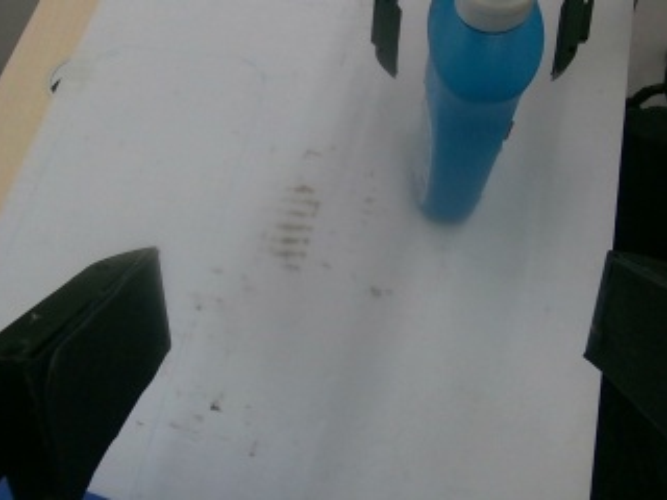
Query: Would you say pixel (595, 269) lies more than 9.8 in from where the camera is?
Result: yes
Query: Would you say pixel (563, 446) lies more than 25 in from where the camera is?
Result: no
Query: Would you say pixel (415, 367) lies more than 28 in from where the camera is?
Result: no
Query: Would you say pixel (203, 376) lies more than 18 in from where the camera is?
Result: no
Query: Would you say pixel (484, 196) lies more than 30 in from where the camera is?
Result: no
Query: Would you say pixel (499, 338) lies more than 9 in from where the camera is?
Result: yes
